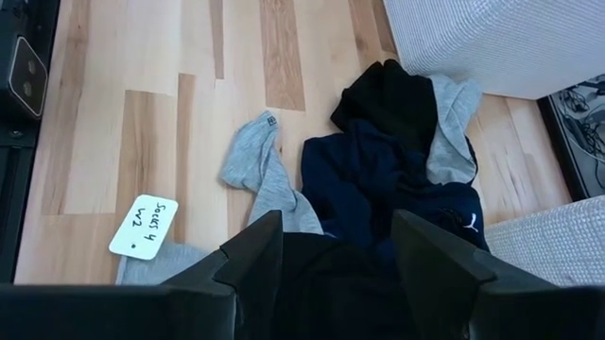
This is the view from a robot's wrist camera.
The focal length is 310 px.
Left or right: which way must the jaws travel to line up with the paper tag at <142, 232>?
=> The paper tag at <142, 232>? left.
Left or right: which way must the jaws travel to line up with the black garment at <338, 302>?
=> The black garment at <338, 302>? right.
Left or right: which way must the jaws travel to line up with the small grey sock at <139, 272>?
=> The small grey sock at <139, 272>? left.
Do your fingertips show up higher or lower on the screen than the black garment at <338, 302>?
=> In the image, the fingertips appear higher than the black garment at <338, 302>.
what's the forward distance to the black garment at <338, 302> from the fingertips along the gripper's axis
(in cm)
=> The black garment at <338, 302> is 8.2 centimetres ahead.
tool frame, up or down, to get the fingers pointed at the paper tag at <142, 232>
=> Move down.
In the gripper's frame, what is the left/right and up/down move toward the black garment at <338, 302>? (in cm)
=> Move 1.2 centimetres right and 11.5 centimetres down.
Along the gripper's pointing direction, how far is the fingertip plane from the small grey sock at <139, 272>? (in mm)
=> I'd say 83 millimetres.
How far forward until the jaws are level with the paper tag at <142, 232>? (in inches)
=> About 4.1 inches, forward only.
